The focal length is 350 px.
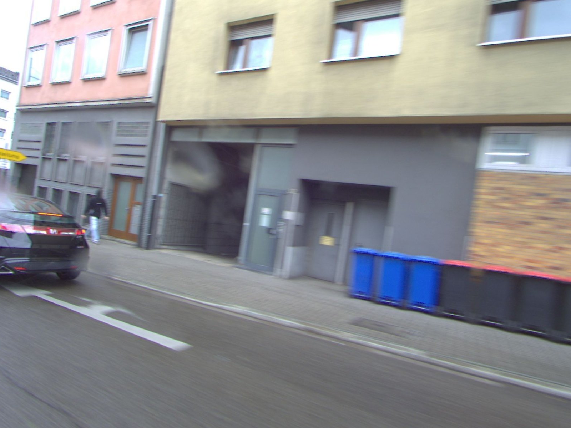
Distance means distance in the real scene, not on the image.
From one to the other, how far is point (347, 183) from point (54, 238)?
6071 mm

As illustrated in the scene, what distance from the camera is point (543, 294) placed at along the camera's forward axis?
5.98 m

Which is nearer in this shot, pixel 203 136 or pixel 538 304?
pixel 538 304

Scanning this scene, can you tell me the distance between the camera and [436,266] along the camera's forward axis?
681 centimetres

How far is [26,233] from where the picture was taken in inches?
199

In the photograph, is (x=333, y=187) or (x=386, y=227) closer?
(x=386, y=227)

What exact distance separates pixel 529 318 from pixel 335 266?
442 cm

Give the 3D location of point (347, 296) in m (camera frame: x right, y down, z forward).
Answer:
(1.34, 1.76, 7.78)

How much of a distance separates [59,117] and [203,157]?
23.4 feet

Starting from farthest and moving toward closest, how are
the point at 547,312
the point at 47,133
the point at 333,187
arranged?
the point at 47,133
the point at 333,187
the point at 547,312

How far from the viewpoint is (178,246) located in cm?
1257

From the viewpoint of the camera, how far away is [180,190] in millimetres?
12303

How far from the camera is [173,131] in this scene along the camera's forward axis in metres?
11.7

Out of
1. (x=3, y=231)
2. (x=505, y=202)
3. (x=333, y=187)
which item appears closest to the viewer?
(x=3, y=231)

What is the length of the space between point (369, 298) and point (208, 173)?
27.1 feet

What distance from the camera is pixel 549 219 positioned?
21.7 feet

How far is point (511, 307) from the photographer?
249 inches

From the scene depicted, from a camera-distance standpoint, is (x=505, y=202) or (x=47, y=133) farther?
(x=47, y=133)

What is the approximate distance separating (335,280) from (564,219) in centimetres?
495

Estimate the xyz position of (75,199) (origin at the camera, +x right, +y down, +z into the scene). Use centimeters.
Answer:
(-848, -55, 1387)

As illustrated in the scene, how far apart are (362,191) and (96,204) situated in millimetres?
8757

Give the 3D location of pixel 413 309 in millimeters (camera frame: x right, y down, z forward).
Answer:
(2535, 1833, 7087)

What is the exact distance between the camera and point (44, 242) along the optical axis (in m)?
5.14
